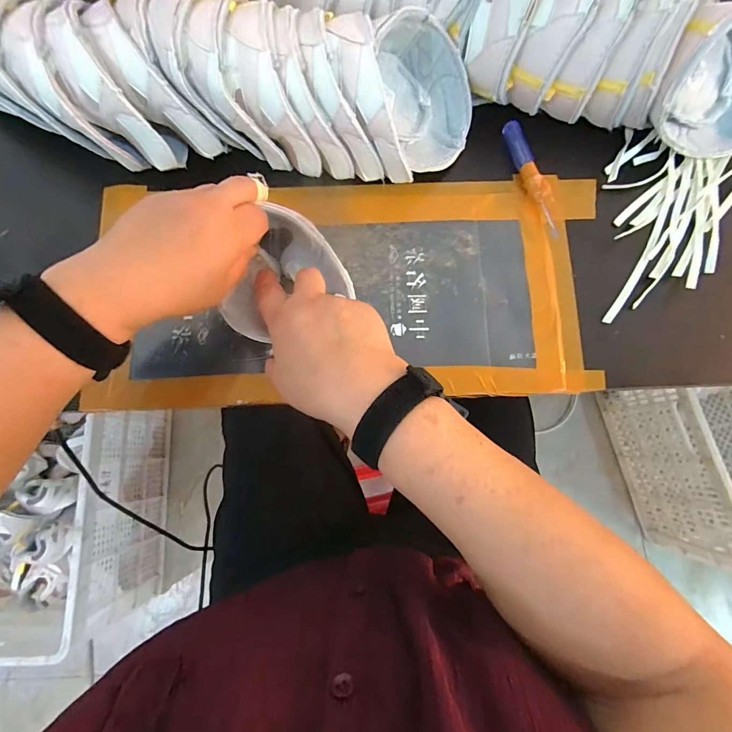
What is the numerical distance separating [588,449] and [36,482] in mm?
1351

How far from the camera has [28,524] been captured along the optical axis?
2.720 feet

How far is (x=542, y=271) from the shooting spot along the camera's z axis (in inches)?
13.80

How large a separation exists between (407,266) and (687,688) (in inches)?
12.36

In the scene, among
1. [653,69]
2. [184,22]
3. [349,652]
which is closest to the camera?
[349,652]

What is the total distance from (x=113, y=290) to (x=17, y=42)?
23.5 cm

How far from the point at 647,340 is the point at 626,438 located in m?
0.85

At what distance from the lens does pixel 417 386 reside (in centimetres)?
23.5

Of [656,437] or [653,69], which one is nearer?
[653,69]

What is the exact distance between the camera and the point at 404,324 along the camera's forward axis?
341 millimetres

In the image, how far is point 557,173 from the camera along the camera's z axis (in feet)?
1.25

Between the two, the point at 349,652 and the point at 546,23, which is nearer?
the point at 349,652

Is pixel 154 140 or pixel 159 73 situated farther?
pixel 154 140

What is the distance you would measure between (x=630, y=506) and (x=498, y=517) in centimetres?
105.3

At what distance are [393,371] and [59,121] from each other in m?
0.35

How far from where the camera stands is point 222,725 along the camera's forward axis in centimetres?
18.1

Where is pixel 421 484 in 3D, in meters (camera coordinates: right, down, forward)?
(0.032, 0.068, 0.222)

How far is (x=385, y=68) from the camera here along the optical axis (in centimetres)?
34.4

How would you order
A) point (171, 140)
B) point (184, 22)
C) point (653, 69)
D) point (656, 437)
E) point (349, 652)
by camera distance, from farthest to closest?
point (656, 437)
point (171, 140)
point (653, 69)
point (184, 22)
point (349, 652)

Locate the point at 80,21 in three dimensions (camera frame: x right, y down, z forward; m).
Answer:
(-0.215, -0.259, 0.292)

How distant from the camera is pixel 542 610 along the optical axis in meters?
0.20

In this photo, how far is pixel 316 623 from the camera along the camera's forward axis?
0.793 feet

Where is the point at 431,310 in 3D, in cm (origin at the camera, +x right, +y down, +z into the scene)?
(5.8, -4.9, 34.4)
